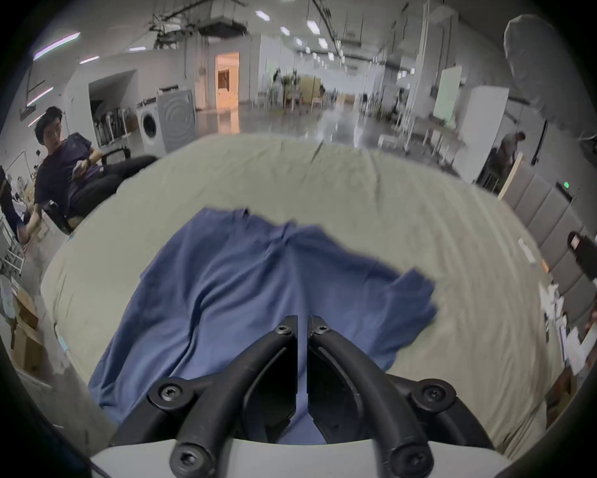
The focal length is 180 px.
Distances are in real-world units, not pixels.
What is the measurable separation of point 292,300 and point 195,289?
148mm

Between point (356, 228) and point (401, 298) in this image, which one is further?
point (356, 228)

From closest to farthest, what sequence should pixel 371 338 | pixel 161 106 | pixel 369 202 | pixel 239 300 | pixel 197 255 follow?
pixel 371 338, pixel 239 300, pixel 197 255, pixel 369 202, pixel 161 106

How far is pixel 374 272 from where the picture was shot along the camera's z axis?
0.28 metres

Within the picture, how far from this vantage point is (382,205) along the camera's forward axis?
417mm

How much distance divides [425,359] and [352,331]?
0.392ft

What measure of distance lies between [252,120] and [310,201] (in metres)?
4.05

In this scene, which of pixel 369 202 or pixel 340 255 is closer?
pixel 340 255

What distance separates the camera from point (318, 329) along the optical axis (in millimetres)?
84

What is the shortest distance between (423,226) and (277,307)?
1.215 feet

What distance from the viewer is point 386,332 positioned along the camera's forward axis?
21.2 centimetres

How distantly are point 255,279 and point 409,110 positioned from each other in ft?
11.86

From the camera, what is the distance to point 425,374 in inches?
6.44

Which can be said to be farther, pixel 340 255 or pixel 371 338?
pixel 340 255

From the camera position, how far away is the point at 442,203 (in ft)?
1.50

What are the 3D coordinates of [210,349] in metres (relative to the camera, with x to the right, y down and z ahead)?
(-0.111, 0.138, 0.189)

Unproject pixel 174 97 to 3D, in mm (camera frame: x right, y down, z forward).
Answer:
(-1512, -1693, 1454)

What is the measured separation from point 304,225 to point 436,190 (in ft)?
1.72

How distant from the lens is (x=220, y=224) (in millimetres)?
329

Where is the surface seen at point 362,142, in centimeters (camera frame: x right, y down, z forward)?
(98.2, -147.6, 248.3)

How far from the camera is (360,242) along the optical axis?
1.069ft

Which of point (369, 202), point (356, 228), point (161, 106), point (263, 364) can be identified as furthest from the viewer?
point (161, 106)

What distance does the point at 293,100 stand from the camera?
468.6 centimetres
